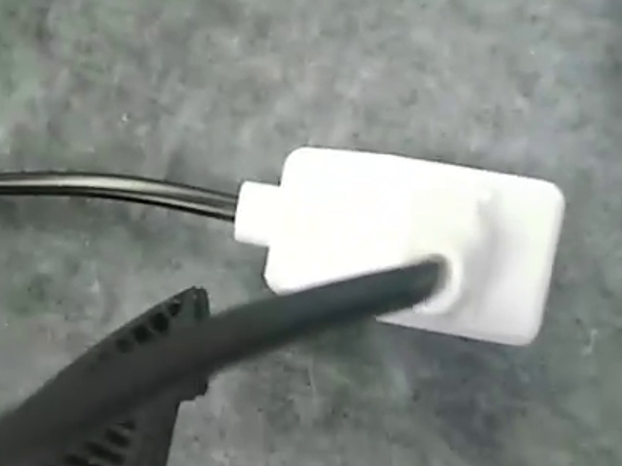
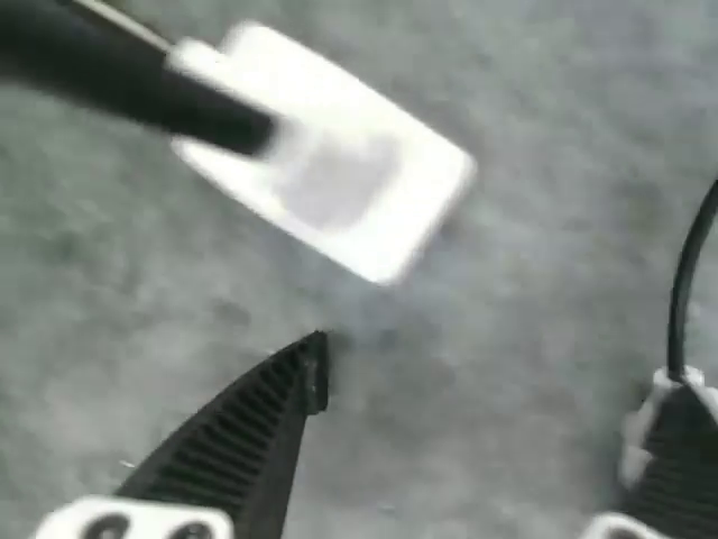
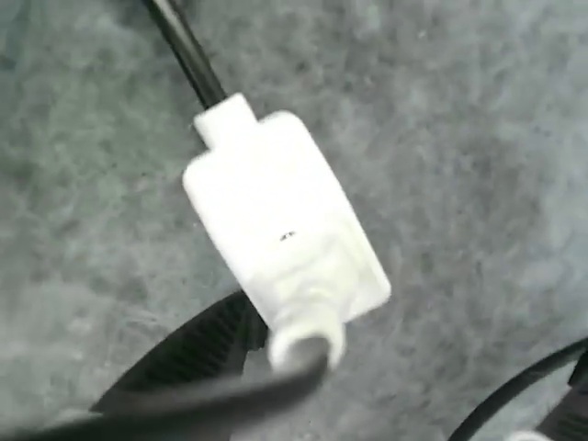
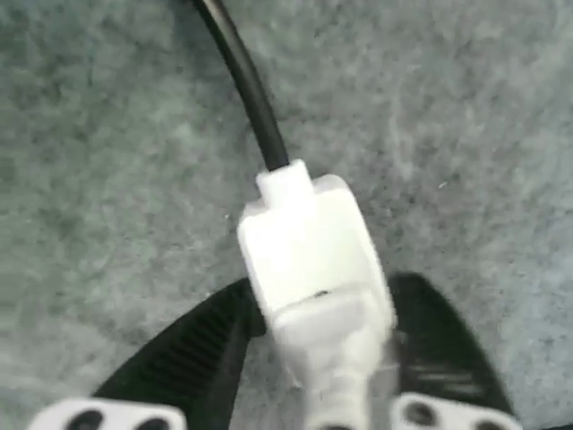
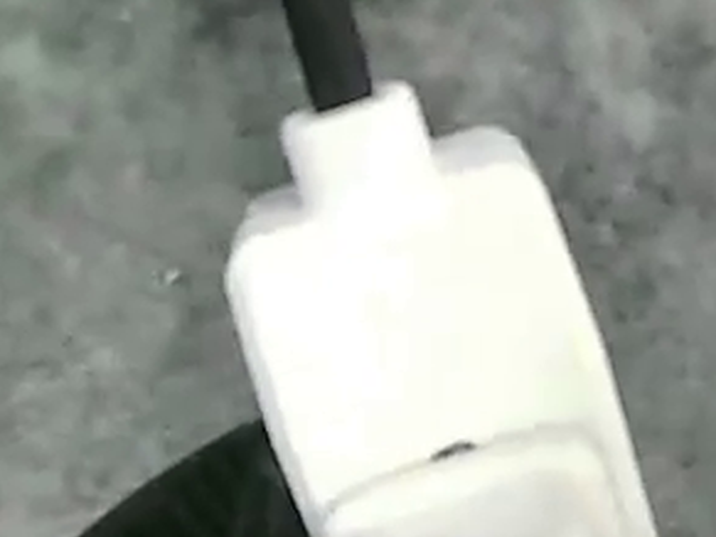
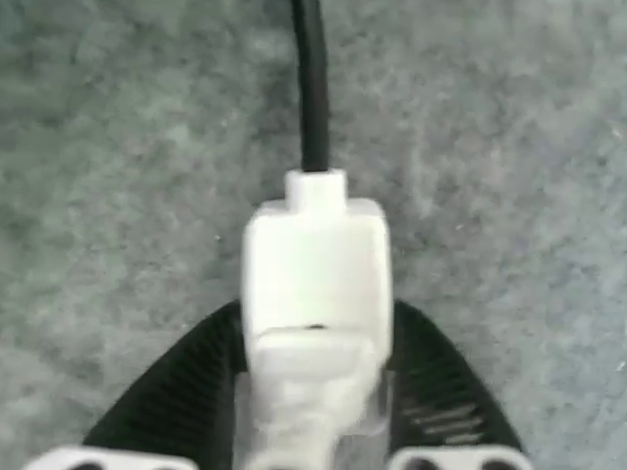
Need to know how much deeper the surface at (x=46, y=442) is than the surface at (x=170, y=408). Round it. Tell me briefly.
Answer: Close to 0.03 metres.
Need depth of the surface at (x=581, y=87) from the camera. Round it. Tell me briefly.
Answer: 0.10 metres from the camera.
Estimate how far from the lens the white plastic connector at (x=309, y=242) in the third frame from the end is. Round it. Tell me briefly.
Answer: Close to 0.09 metres.
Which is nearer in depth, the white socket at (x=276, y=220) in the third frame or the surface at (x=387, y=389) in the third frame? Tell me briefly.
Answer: The white socket at (x=276, y=220) in the third frame is closer to the camera.
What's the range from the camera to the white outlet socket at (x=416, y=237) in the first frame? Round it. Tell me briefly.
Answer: The depth is 0.12 metres.
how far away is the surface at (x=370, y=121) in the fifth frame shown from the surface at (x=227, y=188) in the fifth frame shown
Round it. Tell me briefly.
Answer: roughly 0.02 metres
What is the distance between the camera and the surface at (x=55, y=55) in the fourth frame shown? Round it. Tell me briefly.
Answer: It's roughly 0.08 metres from the lens.
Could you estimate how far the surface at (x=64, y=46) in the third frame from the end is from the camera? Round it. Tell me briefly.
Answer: Roughly 0.08 metres from the viewpoint.
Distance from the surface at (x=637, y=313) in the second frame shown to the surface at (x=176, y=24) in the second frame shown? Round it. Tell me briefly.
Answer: My estimate is 0.13 metres.
